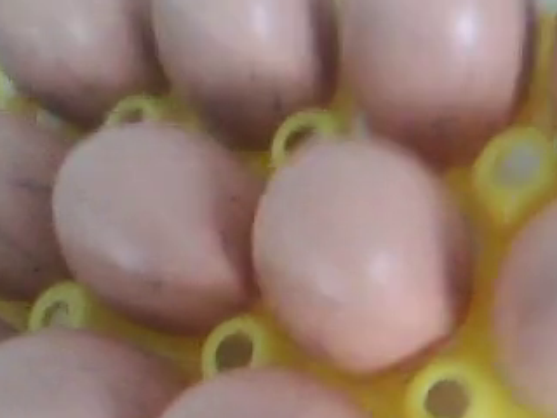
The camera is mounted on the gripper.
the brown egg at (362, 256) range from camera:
6.1 in
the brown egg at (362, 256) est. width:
1.7 in
